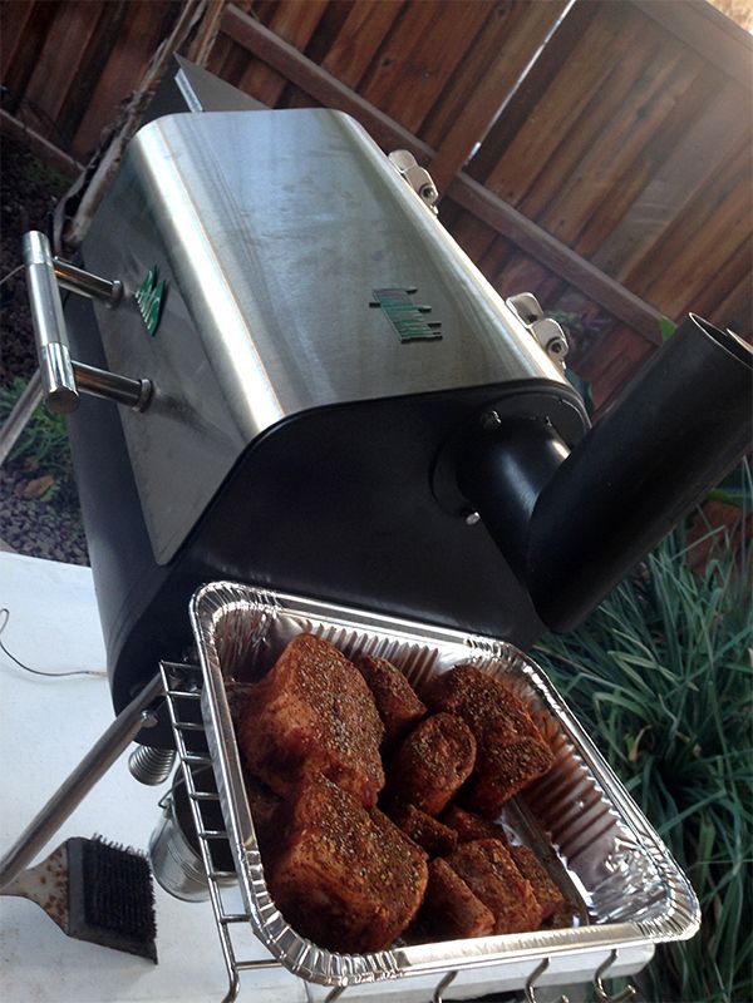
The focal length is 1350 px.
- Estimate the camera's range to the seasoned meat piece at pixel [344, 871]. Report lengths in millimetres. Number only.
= 746
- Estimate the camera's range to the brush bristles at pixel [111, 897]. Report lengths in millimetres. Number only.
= 922
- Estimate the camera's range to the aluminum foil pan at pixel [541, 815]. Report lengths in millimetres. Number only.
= 913
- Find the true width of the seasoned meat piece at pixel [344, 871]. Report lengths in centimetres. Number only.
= 9.9
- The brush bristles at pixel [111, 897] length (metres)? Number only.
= 0.098
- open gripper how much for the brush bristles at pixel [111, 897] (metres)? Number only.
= 0.062
